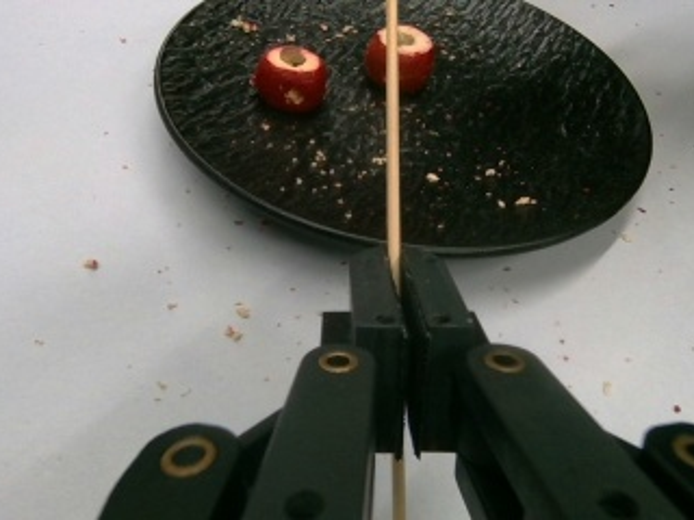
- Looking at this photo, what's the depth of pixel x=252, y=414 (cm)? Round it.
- 13 cm
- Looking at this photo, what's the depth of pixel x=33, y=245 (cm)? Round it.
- 16 cm
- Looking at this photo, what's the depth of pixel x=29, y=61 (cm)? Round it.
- 22 cm
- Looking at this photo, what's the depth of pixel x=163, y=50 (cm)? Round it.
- 19 cm
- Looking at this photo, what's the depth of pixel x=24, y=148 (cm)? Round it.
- 18 cm
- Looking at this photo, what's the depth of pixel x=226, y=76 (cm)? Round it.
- 20 cm
